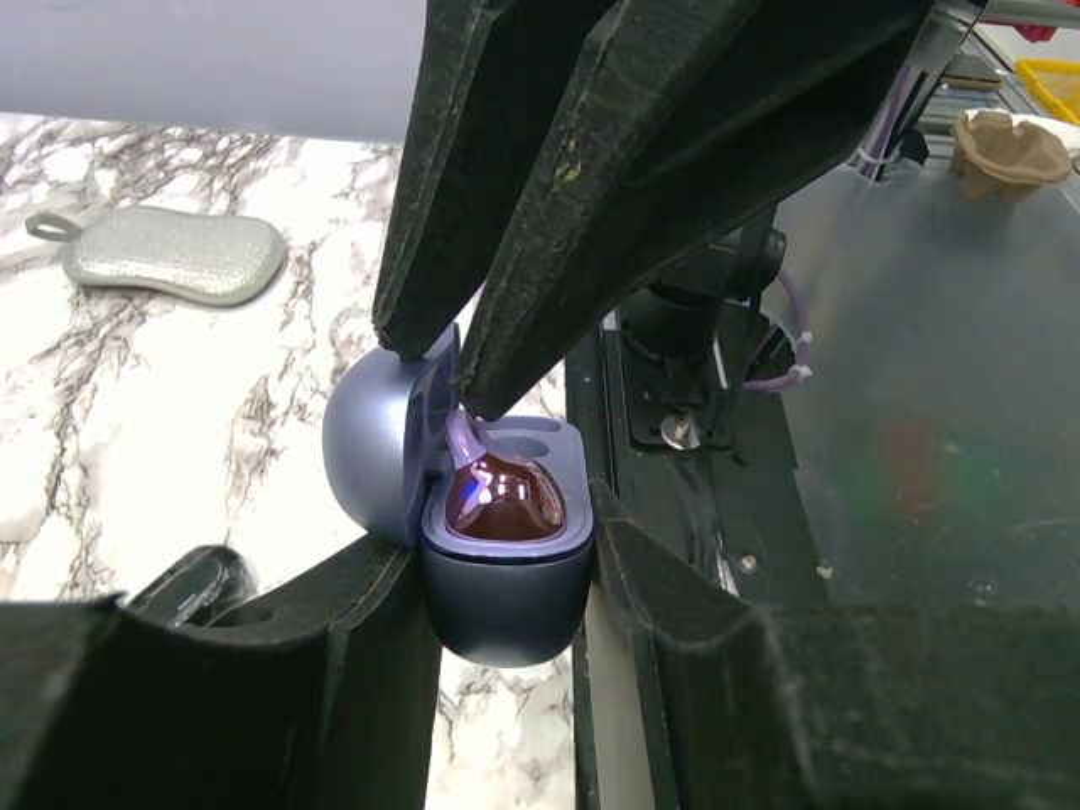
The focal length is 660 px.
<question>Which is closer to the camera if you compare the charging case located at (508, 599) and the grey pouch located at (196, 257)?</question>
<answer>The charging case</answer>
